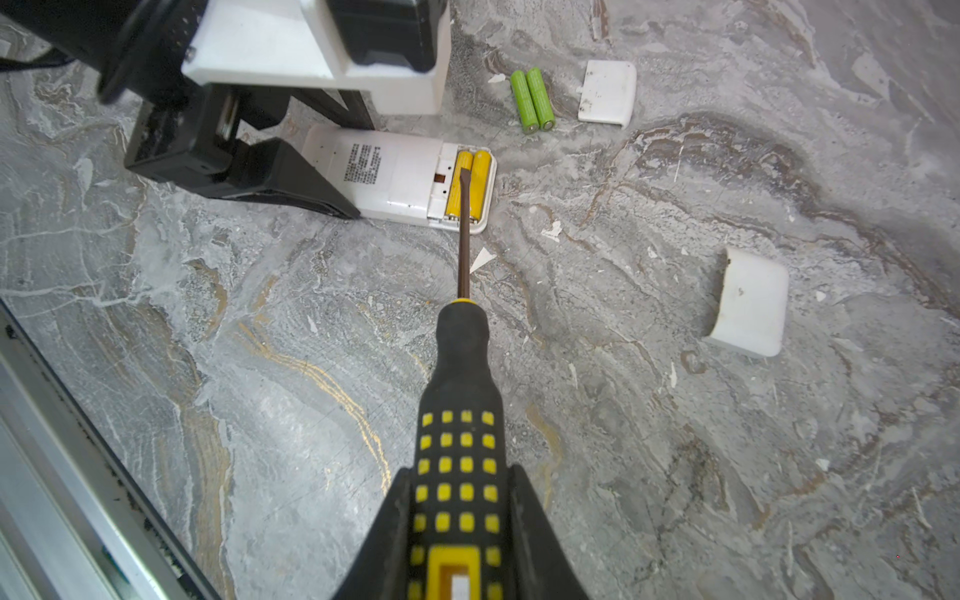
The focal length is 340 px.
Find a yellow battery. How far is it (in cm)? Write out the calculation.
Location: (465, 159)
Opposite edges: (450, 216), (467, 151)
Size in the image = sqrt((467 - 450)^2 + (216 - 151)^2) = 67 px
Physical size: about 4.0 cm
Distance from the camera = focal length * physical size / size in the image = 340 * 4.0 / 67 = 20.3 cm
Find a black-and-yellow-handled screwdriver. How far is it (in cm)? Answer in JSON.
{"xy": [461, 540], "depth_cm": 6.4}
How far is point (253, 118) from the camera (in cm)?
14.6
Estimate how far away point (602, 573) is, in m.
0.167
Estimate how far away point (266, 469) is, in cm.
18.9
